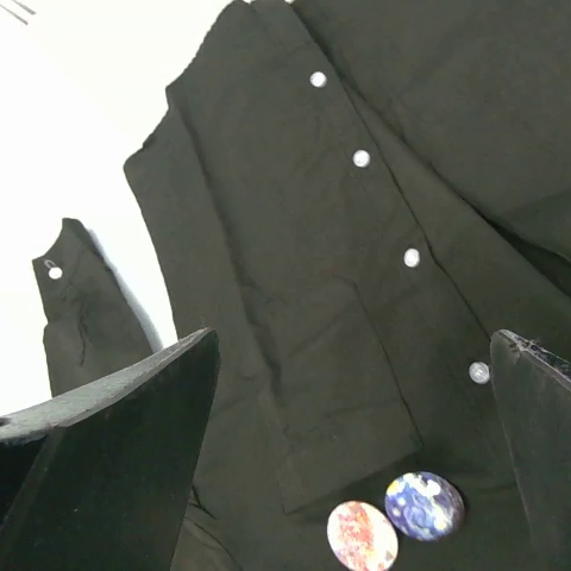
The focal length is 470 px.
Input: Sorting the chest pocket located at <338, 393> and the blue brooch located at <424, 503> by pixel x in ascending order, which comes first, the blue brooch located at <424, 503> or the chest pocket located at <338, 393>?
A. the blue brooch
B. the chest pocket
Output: B. the chest pocket
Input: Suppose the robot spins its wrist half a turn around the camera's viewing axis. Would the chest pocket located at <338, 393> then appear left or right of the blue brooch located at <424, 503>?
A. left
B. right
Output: B. right
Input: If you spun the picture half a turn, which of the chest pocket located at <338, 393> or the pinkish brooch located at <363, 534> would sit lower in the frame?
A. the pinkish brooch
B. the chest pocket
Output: B. the chest pocket
